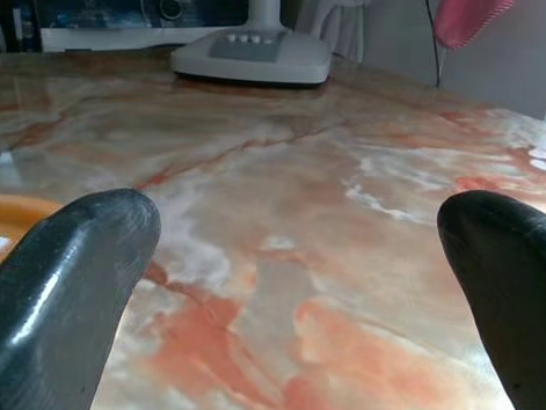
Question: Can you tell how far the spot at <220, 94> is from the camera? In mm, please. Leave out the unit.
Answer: 615

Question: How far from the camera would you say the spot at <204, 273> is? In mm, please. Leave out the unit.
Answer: 270

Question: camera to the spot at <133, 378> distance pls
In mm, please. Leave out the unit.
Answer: 204

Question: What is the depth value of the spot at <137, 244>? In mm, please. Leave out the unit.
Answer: 94

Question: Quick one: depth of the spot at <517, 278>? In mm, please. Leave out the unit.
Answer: 79

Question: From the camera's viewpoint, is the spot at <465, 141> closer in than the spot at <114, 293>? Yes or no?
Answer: No

